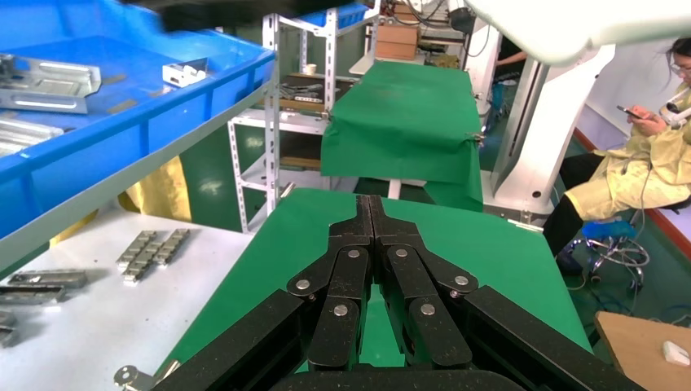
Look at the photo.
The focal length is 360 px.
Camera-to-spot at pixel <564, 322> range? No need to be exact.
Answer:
0.49 m
